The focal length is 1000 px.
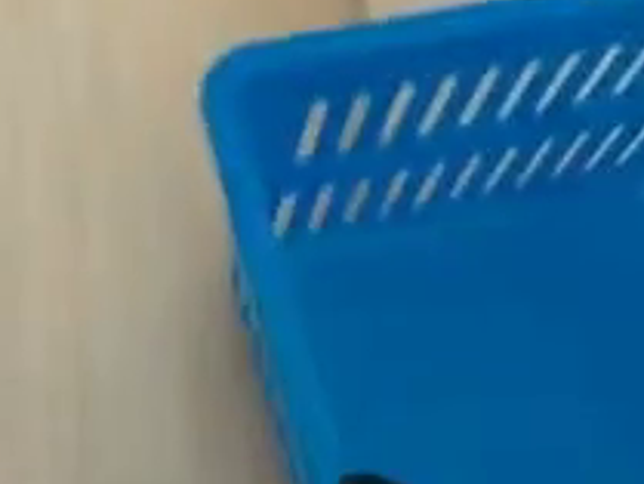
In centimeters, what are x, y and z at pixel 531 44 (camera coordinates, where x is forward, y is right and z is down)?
(16.7, 3.0, -3.0)

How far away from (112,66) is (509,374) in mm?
99

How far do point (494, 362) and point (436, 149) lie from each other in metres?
0.045

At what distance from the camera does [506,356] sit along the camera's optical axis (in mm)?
203

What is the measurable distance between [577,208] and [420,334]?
4.3 cm

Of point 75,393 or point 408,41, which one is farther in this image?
point 75,393

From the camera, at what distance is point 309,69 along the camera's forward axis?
5.93 inches

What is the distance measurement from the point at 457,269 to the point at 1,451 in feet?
0.311

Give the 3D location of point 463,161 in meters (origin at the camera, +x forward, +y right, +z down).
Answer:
(0.191, 0.024, -0.014)

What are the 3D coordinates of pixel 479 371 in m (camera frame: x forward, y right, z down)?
(0.201, 0.029, 0.025)

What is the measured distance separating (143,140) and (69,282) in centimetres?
3.4

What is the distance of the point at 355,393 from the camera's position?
0.193 m

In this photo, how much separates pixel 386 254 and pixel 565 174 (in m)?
0.037

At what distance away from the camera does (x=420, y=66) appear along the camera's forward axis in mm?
161

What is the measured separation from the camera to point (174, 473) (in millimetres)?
180

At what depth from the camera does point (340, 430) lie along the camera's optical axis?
0.189 metres

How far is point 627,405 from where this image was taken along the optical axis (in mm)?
206

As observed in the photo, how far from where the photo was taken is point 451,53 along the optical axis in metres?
0.161

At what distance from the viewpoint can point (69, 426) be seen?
178 mm
